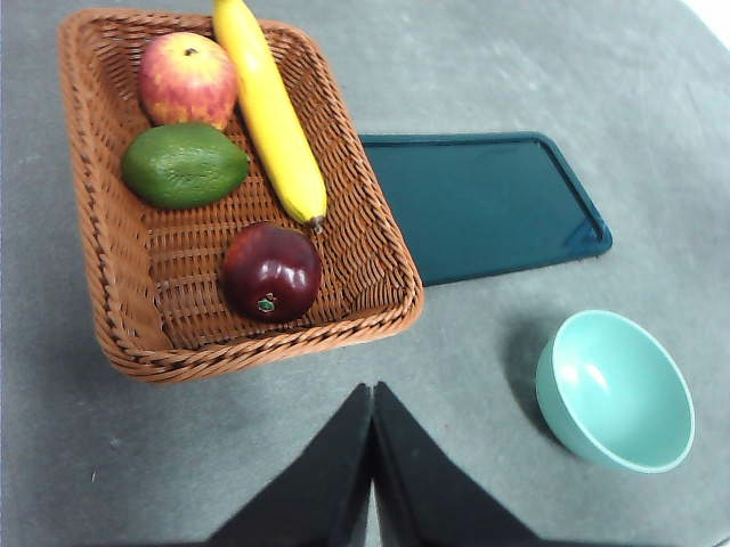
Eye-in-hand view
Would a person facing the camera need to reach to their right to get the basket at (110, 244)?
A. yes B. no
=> A
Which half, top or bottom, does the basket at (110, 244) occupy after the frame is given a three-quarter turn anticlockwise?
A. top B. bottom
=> A
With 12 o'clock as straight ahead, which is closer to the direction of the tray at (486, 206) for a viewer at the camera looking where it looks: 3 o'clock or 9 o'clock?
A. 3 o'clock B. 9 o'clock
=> A
